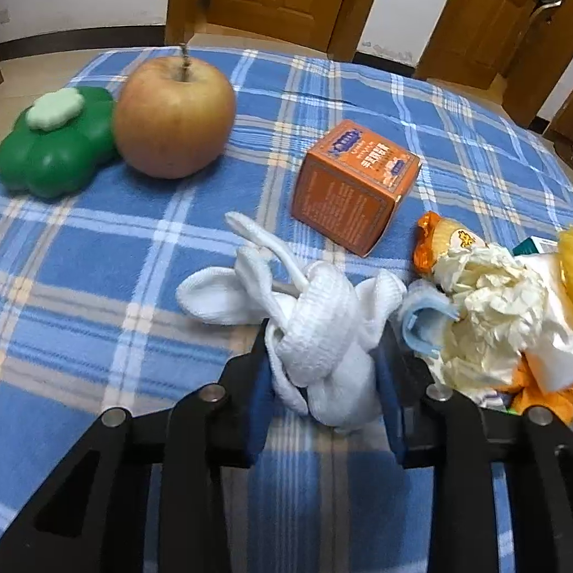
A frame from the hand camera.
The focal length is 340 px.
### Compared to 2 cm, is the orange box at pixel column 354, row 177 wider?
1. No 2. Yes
2

